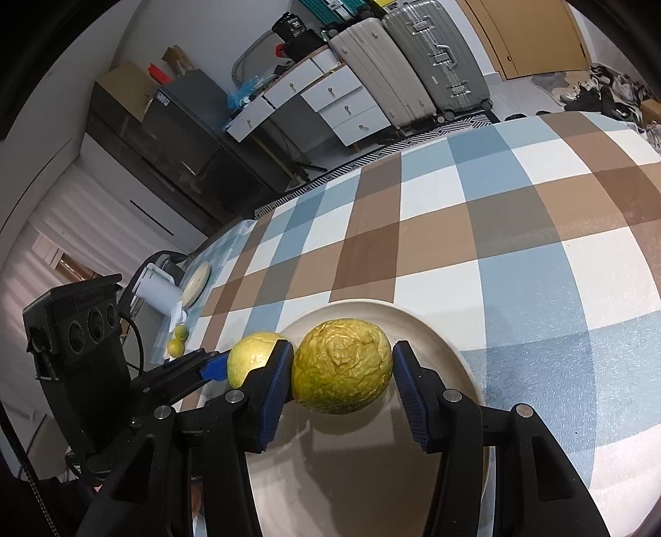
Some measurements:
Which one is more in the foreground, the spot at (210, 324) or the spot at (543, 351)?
The nearer one is the spot at (543, 351).
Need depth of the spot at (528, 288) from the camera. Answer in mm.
It's roughly 131 millimetres from the lens.
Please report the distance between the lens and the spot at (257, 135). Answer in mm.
Depth: 1942 millimetres.
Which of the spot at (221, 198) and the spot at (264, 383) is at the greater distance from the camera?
My answer is the spot at (221, 198).
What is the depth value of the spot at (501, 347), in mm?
Somewhere near 126 millimetres.
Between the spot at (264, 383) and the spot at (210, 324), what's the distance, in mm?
It comes to 357 millimetres.
